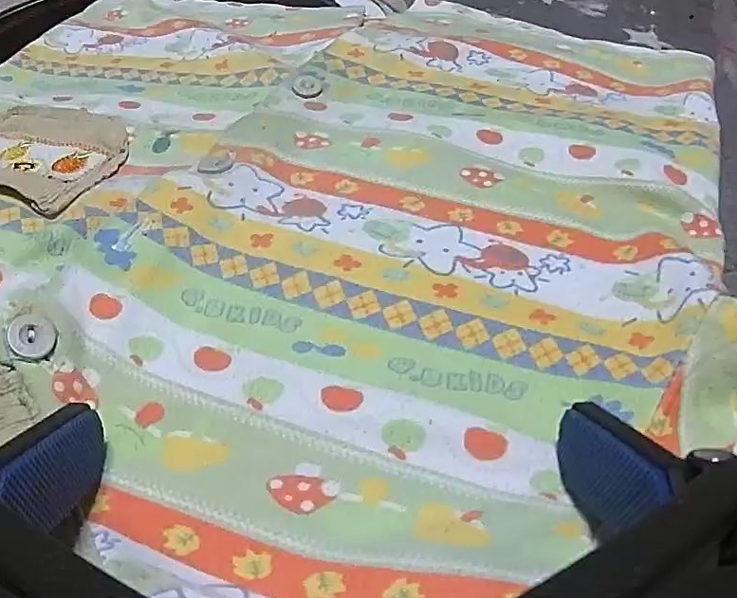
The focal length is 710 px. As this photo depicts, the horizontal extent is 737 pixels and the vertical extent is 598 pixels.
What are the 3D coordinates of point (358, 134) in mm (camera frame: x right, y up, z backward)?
(-4, 60, -251)

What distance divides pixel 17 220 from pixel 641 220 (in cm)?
19.9

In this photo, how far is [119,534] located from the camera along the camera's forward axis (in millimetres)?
135

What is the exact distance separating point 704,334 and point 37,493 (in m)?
0.158

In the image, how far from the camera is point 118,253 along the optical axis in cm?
19.0

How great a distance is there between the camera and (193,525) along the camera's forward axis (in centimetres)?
13.9

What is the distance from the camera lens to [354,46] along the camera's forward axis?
302mm

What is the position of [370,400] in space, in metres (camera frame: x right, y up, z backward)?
(0.001, -0.024, -0.164)

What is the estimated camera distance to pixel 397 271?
198 millimetres

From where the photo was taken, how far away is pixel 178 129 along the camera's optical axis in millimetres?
262

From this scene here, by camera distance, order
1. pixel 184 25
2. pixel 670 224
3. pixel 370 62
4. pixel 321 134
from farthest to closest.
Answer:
pixel 184 25 > pixel 370 62 > pixel 321 134 > pixel 670 224

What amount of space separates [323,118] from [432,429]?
0.476ft

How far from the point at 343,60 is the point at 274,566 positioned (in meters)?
0.227

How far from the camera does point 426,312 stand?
0.186 metres

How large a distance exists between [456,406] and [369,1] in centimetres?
29.1

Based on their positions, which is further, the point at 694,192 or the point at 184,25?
the point at 184,25

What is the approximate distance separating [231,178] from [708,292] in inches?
6.05

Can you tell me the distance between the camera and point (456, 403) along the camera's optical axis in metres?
0.164

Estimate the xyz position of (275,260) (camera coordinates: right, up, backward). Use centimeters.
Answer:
(-2.6, 1.1, -19.8)

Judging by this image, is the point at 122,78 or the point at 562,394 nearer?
the point at 562,394

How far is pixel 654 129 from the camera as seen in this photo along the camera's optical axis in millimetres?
255

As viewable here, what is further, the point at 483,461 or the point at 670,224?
the point at 670,224

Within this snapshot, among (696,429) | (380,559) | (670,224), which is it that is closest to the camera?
(380,559)
